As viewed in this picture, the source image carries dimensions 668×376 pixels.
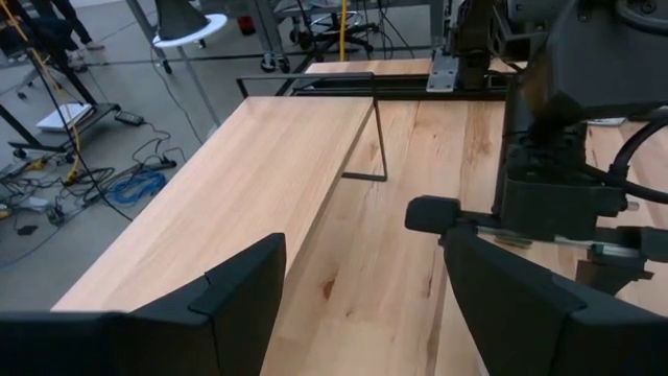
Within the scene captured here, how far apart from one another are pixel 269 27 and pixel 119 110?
139.9 cm

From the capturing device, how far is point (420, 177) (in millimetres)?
525

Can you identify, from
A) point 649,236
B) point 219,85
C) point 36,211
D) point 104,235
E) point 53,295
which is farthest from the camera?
point 219,85

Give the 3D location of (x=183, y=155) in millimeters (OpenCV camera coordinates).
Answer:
(-984, -231, 2157)

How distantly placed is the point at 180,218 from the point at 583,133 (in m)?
0.359

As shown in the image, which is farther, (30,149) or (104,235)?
(30,149)

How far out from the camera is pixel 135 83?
126.03 inches

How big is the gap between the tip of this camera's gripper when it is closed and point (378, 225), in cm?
36.9

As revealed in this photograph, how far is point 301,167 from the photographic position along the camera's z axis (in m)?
0.363

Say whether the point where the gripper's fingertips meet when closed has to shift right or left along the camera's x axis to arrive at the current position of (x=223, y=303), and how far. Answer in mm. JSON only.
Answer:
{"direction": "left", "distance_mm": 31}

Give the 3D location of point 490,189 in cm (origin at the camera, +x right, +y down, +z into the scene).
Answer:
(21.9, -0.2, 48.0)

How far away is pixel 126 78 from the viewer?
3328 mm

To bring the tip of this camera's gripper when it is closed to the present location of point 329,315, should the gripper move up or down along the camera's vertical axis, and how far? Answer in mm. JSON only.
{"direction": "down", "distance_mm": 126}

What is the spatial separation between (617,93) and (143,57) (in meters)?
4.241

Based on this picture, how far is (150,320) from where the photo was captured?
0.140ft

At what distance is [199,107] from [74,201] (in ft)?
3.483

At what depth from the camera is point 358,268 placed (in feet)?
1.409

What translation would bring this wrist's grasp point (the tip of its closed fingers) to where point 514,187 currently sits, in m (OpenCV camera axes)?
(0.109, -0.022, 0.116)

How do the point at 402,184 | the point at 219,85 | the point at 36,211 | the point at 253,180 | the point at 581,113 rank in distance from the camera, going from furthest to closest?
the point at 219,85 > the point at 36,211 > the point at 402,184 > the point at 253,180 > the point at 581,113

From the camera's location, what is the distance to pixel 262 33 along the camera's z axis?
8.554ft

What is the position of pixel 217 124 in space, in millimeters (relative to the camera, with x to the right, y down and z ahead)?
(-782, -436, 2214)

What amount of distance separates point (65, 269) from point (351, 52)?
7.816ft

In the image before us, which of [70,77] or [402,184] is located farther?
[70,77]

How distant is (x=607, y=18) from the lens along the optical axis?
17.3 centimetres

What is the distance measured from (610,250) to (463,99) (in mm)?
476

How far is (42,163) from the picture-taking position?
8.041 feet

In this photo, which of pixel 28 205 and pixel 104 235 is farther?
pixel 28 205
